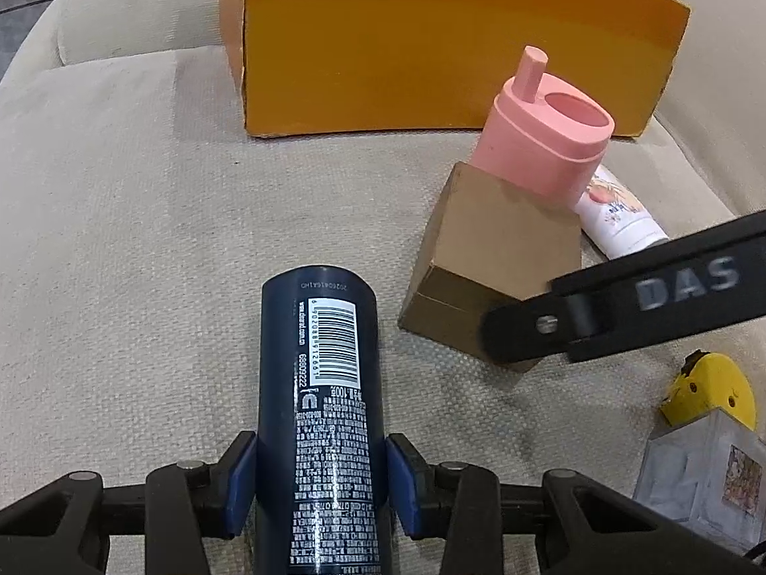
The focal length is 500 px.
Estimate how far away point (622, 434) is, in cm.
17.7
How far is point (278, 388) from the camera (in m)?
0.138
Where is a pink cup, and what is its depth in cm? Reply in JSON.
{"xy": [543, 138], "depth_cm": 17.5}
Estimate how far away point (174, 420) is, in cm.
16.3
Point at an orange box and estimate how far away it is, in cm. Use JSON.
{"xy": [430, 38], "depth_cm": 21.3}
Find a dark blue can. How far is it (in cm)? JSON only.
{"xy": [322, 416], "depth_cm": 13.0}
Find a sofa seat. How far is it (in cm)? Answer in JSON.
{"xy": [94, 250], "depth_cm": 20.1}
